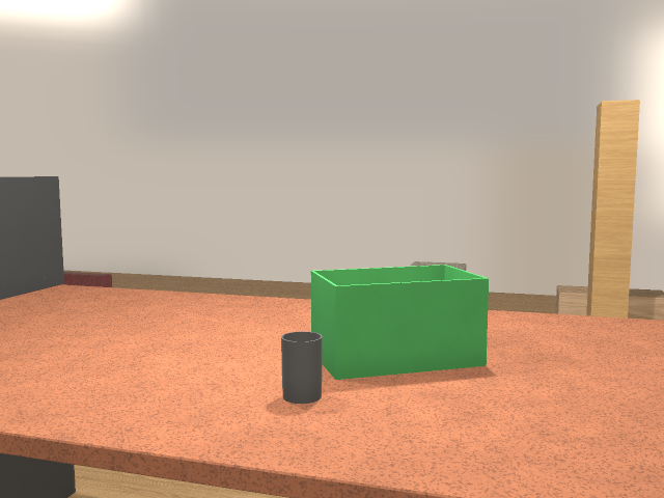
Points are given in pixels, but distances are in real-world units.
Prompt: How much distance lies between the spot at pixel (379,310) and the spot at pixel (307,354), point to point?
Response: 17.3 cm

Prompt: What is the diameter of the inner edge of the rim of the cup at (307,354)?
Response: 5.7 cm

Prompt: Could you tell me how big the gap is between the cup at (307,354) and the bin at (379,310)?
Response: 6.2 cm

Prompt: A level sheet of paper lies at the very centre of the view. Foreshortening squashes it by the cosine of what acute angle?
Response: 83°

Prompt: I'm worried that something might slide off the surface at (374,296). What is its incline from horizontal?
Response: 90°

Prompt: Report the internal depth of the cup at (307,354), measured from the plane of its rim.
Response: 8.4 cm

